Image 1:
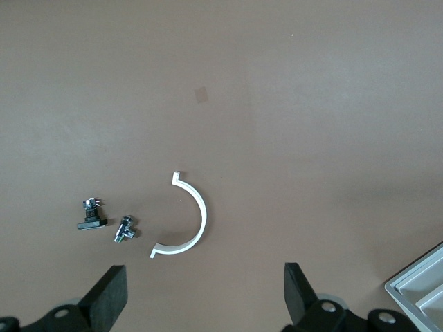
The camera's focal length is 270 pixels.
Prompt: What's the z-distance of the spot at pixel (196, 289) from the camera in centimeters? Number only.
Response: 60

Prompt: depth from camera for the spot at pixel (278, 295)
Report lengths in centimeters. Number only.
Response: 59

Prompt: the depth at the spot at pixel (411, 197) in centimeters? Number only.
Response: 55

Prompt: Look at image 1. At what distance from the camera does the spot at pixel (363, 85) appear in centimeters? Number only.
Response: 53

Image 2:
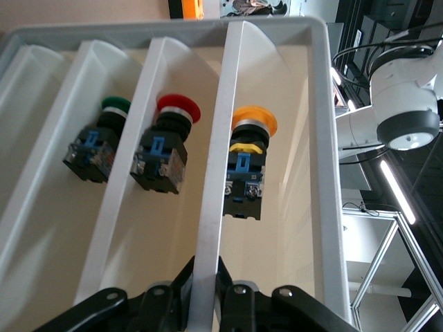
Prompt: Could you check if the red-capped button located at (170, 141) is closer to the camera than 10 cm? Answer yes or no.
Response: no

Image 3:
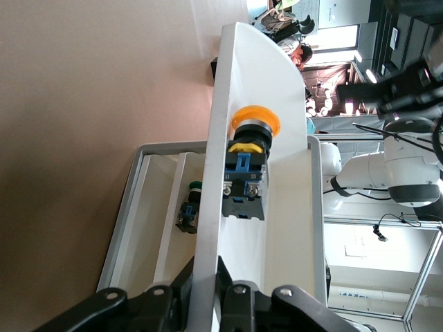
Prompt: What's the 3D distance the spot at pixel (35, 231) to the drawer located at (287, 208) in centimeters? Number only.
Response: 28

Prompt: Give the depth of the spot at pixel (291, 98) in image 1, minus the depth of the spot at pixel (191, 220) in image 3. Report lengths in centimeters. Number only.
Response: 14

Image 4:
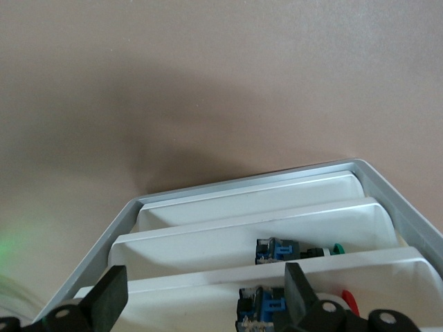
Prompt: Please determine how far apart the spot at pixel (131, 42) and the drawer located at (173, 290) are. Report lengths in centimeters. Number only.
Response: 24

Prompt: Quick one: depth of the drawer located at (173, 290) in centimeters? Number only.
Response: 19

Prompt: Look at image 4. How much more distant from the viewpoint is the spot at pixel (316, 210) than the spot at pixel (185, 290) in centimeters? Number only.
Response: 4

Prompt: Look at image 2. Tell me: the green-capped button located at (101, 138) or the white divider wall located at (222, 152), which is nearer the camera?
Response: white divider wall

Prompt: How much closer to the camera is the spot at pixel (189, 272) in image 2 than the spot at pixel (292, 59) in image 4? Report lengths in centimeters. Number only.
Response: 12

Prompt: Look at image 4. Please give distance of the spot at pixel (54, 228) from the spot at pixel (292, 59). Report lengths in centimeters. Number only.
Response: 40

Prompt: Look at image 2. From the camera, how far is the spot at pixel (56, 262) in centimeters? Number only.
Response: 20

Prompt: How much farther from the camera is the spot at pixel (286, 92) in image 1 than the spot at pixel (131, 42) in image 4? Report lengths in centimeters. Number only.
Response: 27

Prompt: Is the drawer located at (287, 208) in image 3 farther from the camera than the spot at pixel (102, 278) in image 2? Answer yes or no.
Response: yes

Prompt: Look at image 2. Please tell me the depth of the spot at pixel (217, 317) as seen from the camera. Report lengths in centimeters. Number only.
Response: 13

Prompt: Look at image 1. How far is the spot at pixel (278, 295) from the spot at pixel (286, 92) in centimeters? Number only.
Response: 44

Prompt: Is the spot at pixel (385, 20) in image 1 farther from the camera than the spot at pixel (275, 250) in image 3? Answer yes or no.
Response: yes

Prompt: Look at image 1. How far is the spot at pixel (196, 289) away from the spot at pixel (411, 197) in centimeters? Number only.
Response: 50

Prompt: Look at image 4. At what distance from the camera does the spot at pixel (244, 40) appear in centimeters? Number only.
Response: 26

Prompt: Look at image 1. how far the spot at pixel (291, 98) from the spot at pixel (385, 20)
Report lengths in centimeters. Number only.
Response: 23

